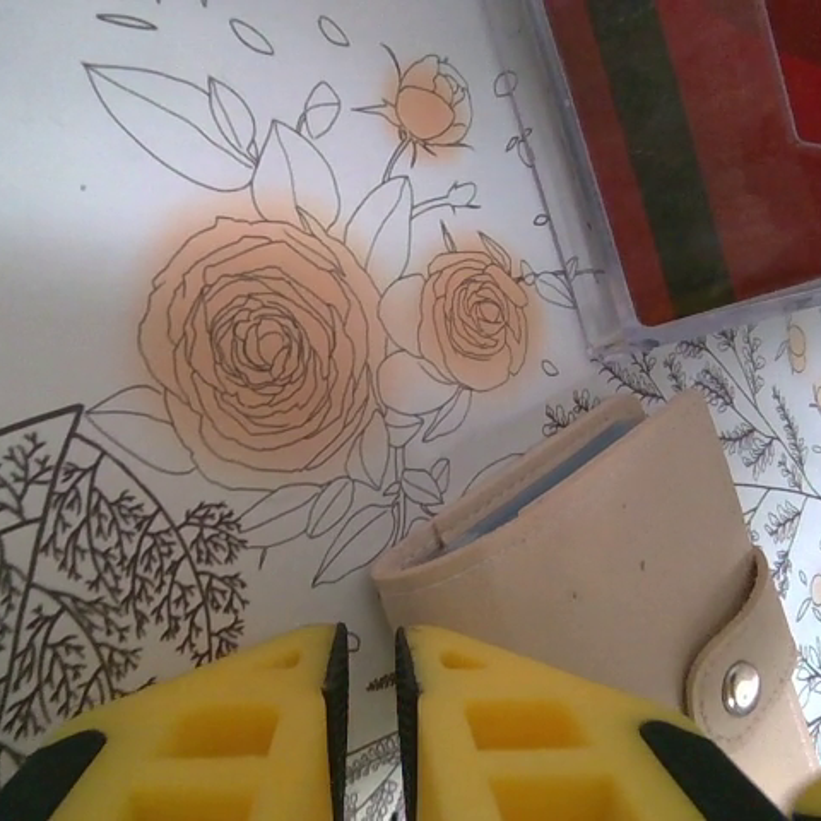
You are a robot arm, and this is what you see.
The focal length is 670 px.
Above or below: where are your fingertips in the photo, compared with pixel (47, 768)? Above.
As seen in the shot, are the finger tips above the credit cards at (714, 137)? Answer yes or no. No.
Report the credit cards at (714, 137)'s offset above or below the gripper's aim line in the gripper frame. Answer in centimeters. Up: 6.4 centimeters.
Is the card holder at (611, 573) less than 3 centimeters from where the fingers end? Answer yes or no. No.
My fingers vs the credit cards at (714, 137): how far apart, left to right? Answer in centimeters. Right: 6.2 centimeters.
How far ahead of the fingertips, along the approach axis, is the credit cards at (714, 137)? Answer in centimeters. ~6.0 centimeters.
